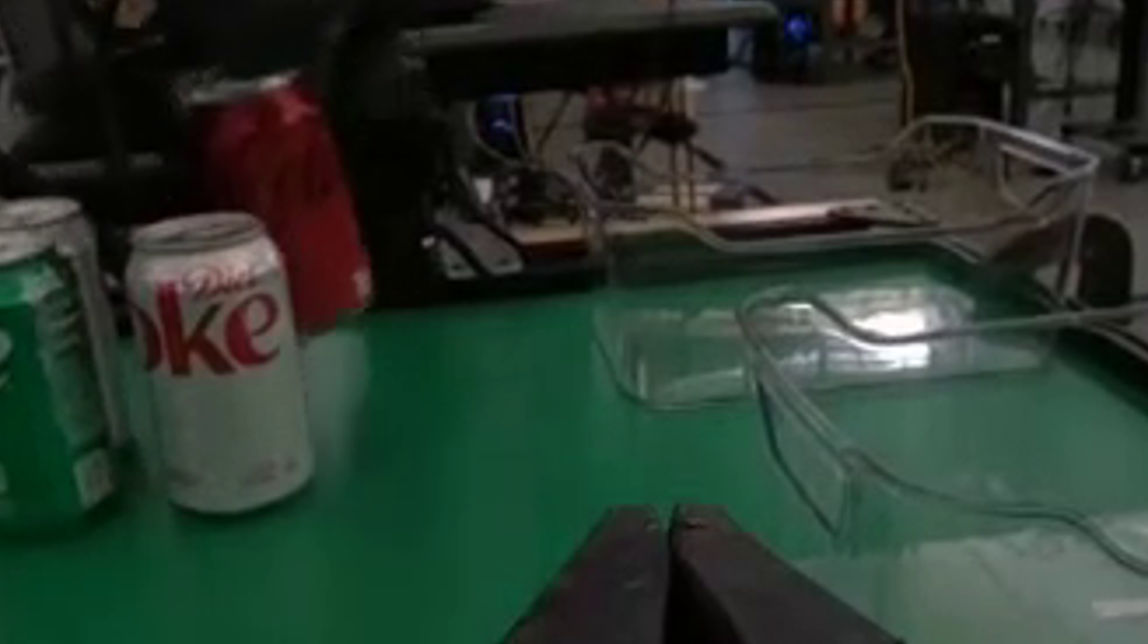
* **the green Sprite can at (x=15, y=376) z-depth:** 455 millimeters
* **the silver Diet Coke can at (x=215, y=365) width:** 62 millimeters
* **the silver Diet Coke can at (x=215, y=365) camera range:** 458 millimeters
* **the silver Diet Coke can at (x=215, y=365) measured length:** 127 millimeters
